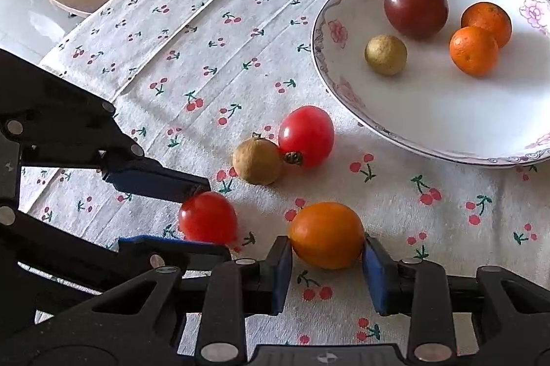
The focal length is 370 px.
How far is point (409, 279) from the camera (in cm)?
10.3
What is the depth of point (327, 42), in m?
0.212
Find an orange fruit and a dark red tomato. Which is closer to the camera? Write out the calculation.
Orange fruit: pixel (326, 233), depth: about 14.6 cm
Dark red tomato: pixel (306, 134), depth: about 18.5 cm
Compare the depths: 14.6 < 18.5
Closer: orange fruit
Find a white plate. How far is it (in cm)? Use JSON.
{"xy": [522, 114], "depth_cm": 19.5}
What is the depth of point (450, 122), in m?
0.200
